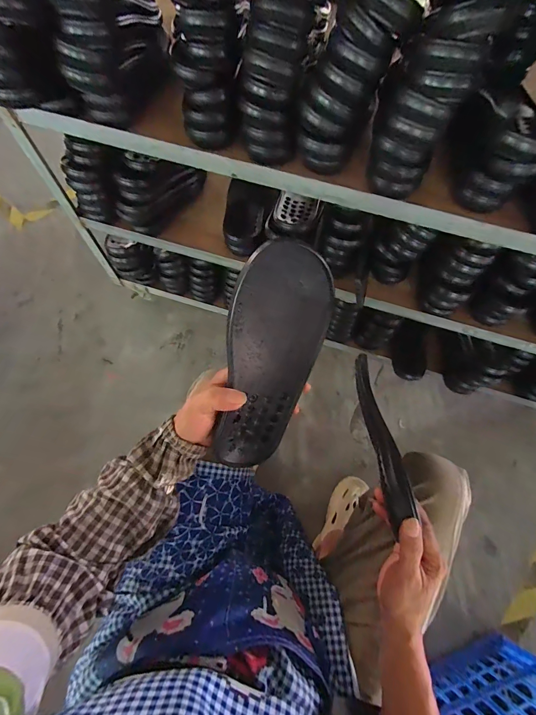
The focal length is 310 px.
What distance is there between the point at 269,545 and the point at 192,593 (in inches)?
7.59

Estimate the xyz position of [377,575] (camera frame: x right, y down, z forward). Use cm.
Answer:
(14.4, 28.5, 41.2)

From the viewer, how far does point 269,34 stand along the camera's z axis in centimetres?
39.5

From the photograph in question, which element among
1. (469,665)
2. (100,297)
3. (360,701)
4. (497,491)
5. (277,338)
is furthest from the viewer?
(100,297)

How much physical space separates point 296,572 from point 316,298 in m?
0.422

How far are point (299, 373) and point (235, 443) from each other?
0.120 meters

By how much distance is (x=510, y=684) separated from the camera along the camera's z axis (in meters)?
0.639

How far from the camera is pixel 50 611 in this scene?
28.9cm

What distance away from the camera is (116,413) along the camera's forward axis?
105.1 cm

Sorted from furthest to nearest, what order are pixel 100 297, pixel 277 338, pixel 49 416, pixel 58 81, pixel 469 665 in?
pixel 100 297 → pixel 49 416 → pixel 469 665 → pixel 58 81 → pixel 277 338

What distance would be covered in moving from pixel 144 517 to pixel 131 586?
0.471ft

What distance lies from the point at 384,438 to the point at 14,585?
43.0 centimetres

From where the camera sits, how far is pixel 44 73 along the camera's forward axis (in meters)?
0.488

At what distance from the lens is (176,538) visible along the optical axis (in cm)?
42.5

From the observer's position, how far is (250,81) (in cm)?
43.2

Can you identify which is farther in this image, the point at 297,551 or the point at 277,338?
the point at 297,551

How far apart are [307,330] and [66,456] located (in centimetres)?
103.4

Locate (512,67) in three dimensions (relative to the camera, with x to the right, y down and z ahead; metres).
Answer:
(0.408, -0.483, 0.525)

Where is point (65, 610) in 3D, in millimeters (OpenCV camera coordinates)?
(-196, 246, 306)

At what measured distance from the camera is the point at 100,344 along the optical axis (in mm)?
1084

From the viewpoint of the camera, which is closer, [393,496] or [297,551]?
[393,496]

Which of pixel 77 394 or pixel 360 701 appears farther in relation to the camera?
pixel 77 394

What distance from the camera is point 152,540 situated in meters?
0.388
